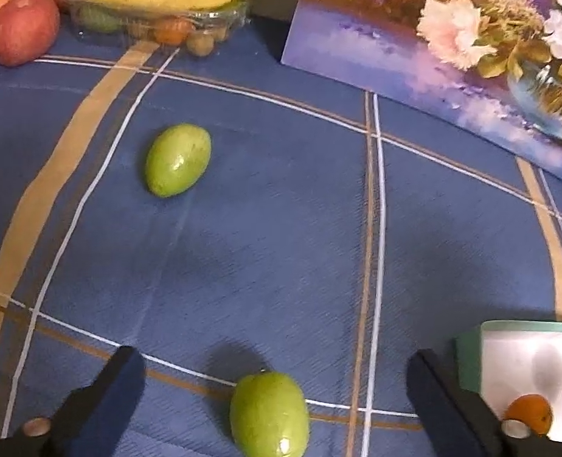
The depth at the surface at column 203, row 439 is 16.5 cm.
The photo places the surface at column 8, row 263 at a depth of 18.1 cm.
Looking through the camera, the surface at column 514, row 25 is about 27.1 cm away.
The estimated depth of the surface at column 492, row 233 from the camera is 28.6 cm.
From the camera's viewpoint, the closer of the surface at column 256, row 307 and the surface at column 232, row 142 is the surface at column 256, row 307.
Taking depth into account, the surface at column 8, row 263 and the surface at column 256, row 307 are 15.5 cm apart.
